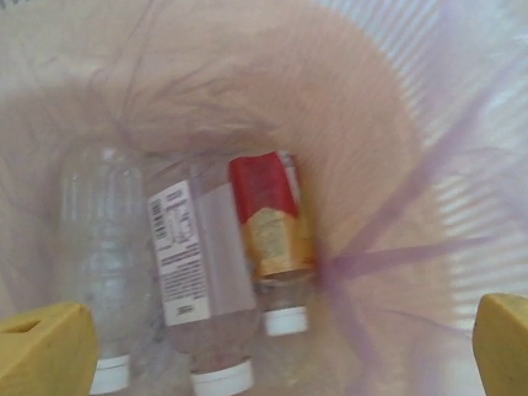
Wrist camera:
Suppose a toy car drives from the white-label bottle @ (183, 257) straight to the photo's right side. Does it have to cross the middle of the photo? yes
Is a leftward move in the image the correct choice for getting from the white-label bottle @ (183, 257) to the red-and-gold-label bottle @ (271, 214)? no
